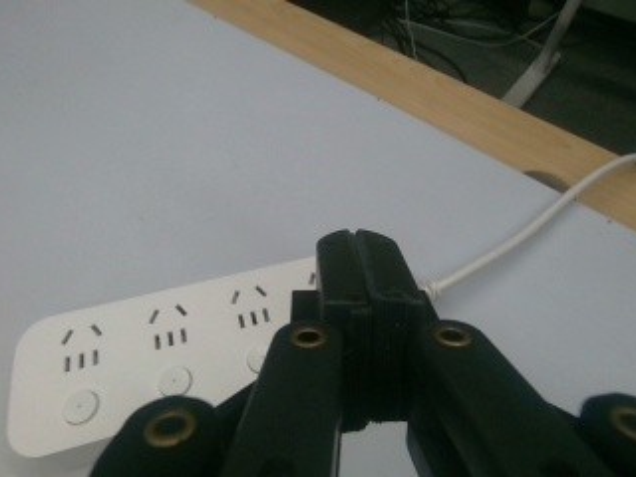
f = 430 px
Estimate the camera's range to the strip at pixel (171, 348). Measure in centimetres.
Around 21.2 cm
